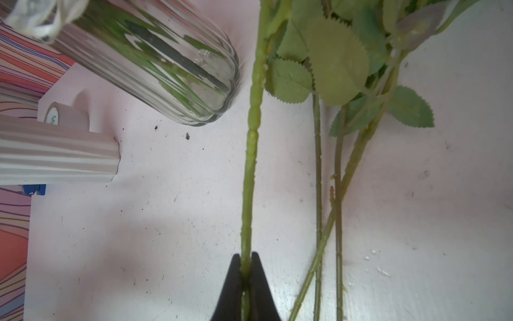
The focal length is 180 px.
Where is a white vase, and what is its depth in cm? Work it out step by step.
Pixel: (47, 154)
Edge pixels: (59, 126), (59, 182)
Apparent size = 182 - 126 = 56 px
Actual size ~ 7.6 cm
Distance = focal length * actual size / apparent size = 180 * 7.6 / 56 = 24.4 cm
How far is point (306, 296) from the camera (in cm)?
15.2
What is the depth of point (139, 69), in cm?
13.8
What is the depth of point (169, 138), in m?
0.25
